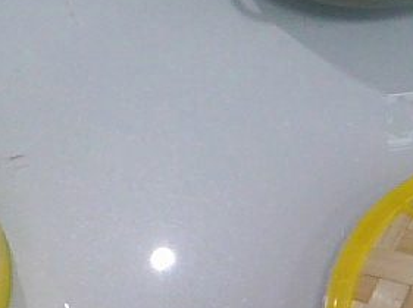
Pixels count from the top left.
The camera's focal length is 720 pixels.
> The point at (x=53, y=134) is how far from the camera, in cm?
49.9 centimetres
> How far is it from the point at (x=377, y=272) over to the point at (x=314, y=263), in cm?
4.4 centimetres
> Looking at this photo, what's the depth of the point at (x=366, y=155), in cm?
44.7 centimetres
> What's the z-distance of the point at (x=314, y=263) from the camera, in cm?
40.8 centimetres
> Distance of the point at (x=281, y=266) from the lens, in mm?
410 millimetres
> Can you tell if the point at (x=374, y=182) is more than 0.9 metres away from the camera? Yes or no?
no
